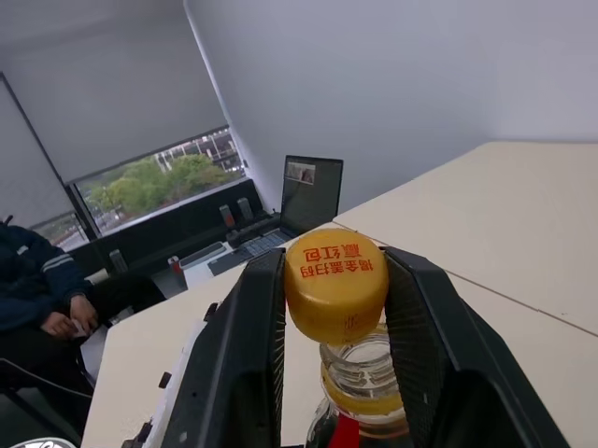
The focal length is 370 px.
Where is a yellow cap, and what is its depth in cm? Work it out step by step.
Pixel: (334, 268)
Endpoints: (336, 229), (336, 343)
Size in the image = 343 - 229 = 114 px
True size ~ 2.9 cm
Distance = focal length * true size / size in the image = 370 * 2.9 / 114 = 9.4 cm
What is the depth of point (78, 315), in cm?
121.3
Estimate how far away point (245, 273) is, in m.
0.08
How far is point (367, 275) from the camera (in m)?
0.09
